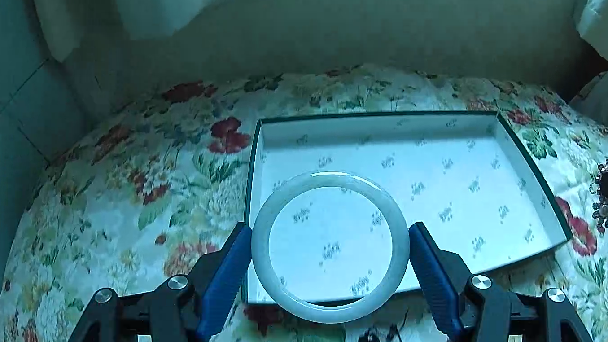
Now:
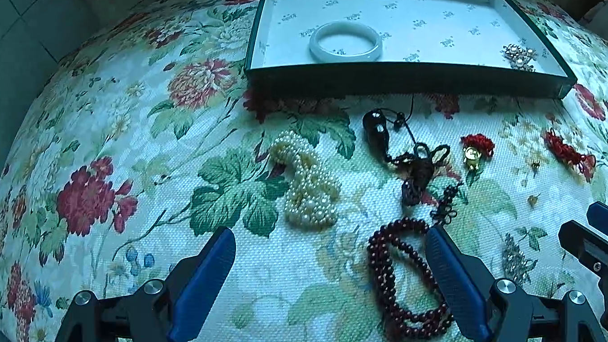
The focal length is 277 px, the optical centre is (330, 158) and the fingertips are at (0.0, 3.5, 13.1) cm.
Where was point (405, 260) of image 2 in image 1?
out of view
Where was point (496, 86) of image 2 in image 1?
[490, 271]
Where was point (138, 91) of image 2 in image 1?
[134, 264]
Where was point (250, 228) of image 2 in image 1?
out of view
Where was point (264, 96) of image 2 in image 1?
[264, 310]
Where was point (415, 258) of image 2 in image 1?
out of view
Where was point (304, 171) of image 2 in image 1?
out of view
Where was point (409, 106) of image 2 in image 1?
[403, 314]
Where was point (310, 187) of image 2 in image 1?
out of view
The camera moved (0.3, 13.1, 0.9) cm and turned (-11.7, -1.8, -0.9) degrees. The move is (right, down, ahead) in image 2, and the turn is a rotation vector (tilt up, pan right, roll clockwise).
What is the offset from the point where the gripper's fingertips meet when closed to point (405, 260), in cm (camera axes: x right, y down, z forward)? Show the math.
In image 1: out of view, so can't triangulate
Depth ≈ 15.3 cm
Right of the camera ≈ 4.5 cm
Down from the camera ≈ 6.1 cm
Offset = (right, down, depth) - fingertips = (4.5, 6.1, 15.3) - (0.0, 3.5, 13.1) = (4.5, 2.6, 2.2) cm
Between the fingers? no
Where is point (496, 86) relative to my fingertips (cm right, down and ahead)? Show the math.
In image 1: (490, 271)
Lens distortion: too large to triangulate
Depth ≈ 21.3 cm
Right of the camera ≈ 15.1 cm
Down from the camera ≈ -6.5 cm
Offset = (right, down, depth) - fingertips = (15.1, -6.5, 21.3) - (0.0, 3.5, 13.1) = (15.1, -10.0, 8.2) cm
Between the fingers? no
